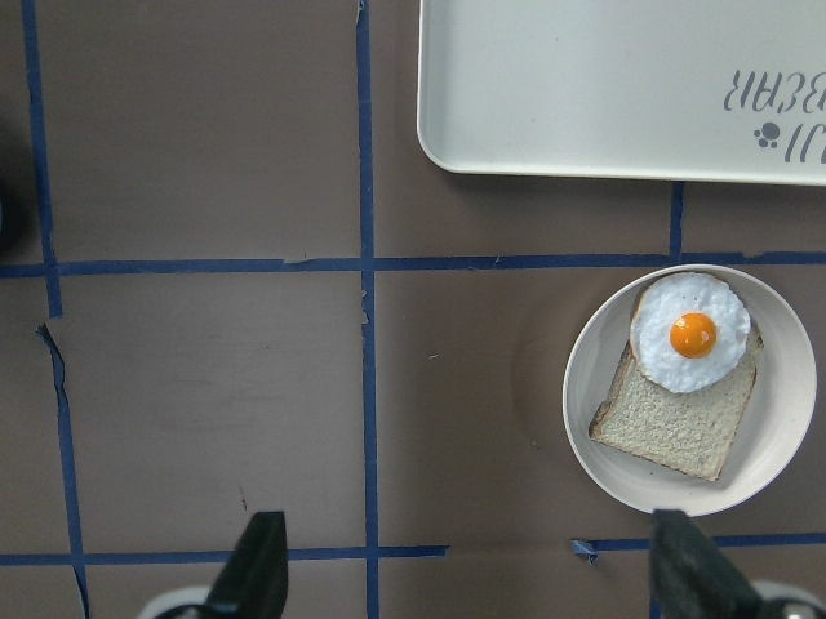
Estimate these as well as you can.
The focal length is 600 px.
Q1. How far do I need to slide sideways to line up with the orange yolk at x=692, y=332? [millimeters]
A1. right 187 mm

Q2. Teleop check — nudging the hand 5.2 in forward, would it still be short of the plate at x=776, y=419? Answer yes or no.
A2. yes

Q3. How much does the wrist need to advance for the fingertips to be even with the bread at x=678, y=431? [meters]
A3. around 0.303 m

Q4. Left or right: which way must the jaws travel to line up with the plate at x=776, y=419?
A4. right

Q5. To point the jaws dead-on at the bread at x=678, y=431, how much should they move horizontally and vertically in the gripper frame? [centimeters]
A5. right 18.9 cm and down 7.0 cm

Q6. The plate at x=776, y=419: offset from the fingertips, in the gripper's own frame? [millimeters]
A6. right 270 mm, down 63 mm and forward 310 mm

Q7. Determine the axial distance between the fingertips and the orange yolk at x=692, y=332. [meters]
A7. around 0.283 m

